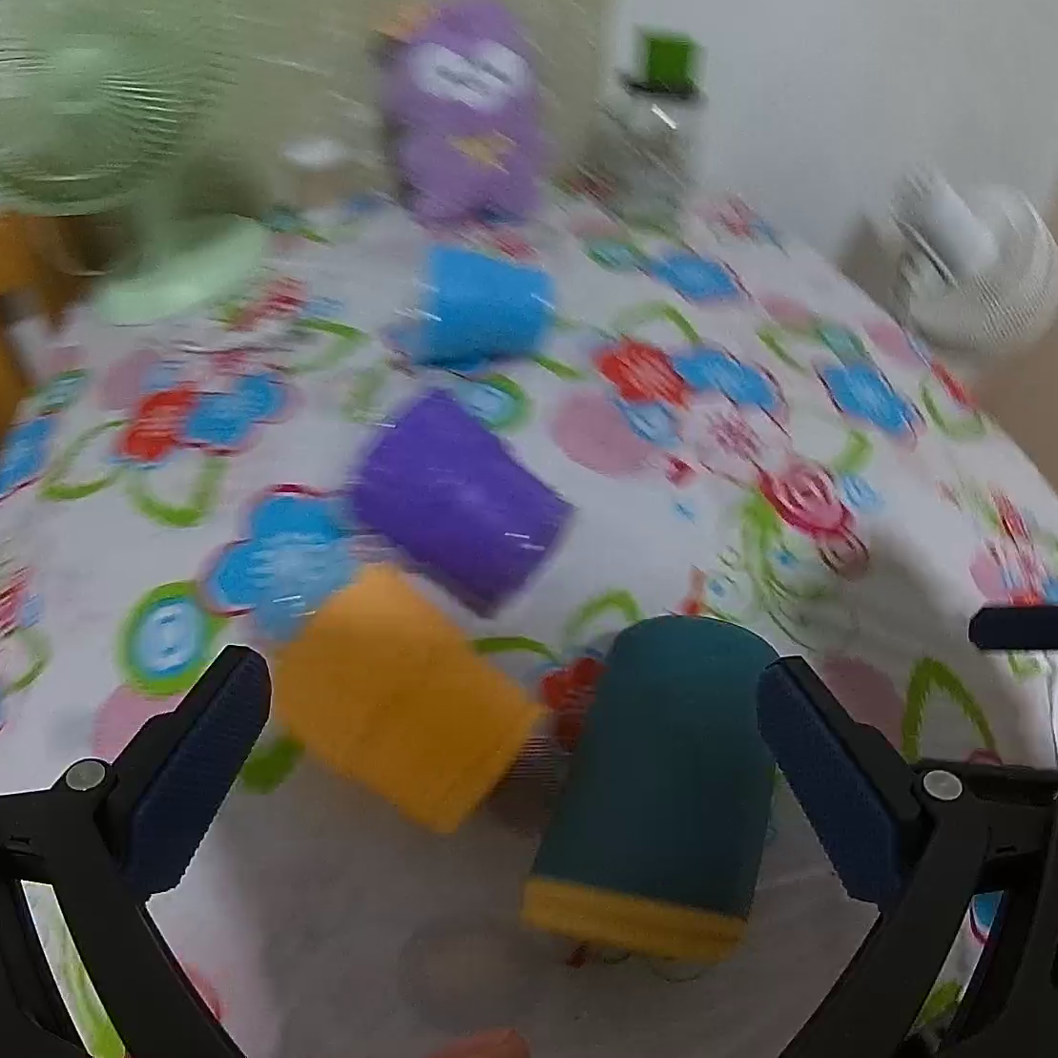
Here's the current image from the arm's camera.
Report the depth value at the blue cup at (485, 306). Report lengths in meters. Relative to the camera, the blue cup at (485, 306) sits at a depth of 0.308 m.
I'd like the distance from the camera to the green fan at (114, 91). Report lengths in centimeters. The green fan at (114, 91) has a depth from the camera of 23.1 cm.
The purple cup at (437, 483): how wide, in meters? In reality, the purple cup at (437, 483) is 0.074 m wide.
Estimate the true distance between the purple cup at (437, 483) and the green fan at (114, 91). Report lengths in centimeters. The distance of the purple cup at (437, 483) from the green fan at (114, 91) is about 31.7 cm.
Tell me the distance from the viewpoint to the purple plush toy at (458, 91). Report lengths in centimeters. In this image, the depth of the purple plush toy at (458, 91) is roughly 41.4 cm.
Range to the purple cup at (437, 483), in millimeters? Looking through the camera, the purple cup at (437, 483) is about 209 mm away.
